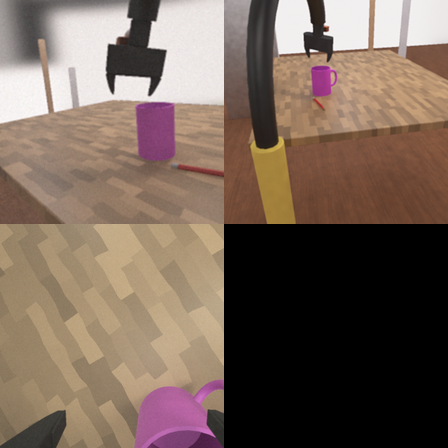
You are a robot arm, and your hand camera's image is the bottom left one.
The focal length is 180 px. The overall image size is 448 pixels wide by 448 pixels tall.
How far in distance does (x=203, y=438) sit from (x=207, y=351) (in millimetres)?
103

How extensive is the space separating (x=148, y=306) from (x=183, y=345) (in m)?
0.07

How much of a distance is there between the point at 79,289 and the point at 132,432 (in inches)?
8.14

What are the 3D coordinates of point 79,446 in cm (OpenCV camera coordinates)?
(-4.3, 15.0, 25.3)

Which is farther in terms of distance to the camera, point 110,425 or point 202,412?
point 110,425

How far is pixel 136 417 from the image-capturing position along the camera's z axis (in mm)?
239

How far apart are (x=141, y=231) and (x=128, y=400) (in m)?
0.23

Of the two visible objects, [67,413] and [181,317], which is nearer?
[181,317]

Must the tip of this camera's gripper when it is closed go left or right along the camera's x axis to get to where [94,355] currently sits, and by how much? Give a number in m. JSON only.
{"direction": "left", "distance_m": 0.039}

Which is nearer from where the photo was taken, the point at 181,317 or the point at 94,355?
the point at 181,317

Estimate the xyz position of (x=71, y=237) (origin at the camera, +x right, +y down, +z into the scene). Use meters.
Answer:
(-0.056, -0.140, 0.264)

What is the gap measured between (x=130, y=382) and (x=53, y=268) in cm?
19.4

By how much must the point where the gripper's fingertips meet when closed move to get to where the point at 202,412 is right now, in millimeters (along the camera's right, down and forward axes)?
(64, 18, 46)

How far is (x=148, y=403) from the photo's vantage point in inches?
8.06

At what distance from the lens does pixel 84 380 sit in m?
0.26

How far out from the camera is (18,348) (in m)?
0.28

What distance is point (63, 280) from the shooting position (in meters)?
0.27

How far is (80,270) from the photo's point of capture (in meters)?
0.26

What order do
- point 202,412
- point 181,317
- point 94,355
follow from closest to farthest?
1. point 202,412
2. point 181,317
3. point 94,355

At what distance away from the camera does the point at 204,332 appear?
0.23 metres

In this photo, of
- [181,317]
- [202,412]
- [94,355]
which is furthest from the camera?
[94,355]

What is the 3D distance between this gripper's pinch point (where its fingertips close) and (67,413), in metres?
0.18

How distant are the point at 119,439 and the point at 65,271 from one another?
0.796ft

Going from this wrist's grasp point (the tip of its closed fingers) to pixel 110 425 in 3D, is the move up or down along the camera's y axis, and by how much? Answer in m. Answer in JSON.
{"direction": "down", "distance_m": 0.071}

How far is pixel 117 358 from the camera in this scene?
0.25 metres

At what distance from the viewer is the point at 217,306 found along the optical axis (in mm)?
223

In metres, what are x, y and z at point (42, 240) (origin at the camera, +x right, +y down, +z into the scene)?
(-0.101, -0.140, 0.273)
